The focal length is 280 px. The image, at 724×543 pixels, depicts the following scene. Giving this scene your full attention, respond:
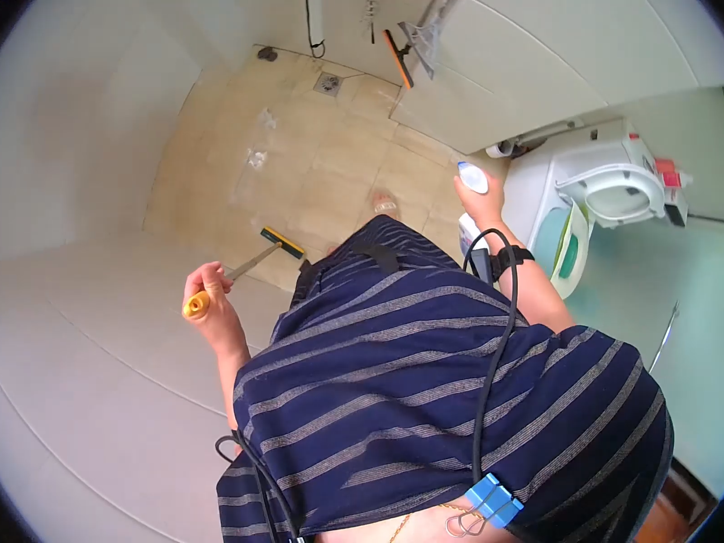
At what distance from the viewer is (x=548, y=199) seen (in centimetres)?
90.9

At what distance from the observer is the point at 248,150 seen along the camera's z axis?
1151 mm

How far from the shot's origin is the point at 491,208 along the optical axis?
1.402 feet

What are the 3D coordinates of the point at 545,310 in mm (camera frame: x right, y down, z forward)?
(255, 55, 323)

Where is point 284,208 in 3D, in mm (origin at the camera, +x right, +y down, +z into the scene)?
(-355, -287, 1213)

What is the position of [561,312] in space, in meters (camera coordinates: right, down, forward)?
(0.282, 0.060, 0.318)

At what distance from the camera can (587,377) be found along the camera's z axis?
0.457 ft

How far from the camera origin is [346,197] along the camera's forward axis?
1236 mm

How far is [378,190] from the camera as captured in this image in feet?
4.072

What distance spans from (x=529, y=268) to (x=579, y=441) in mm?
308

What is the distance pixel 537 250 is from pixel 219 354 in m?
1.080

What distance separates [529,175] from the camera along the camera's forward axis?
3.615 feet

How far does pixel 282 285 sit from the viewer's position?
124.1 centimetres

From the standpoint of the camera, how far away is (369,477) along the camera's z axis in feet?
0.429

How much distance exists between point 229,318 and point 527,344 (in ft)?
1.060
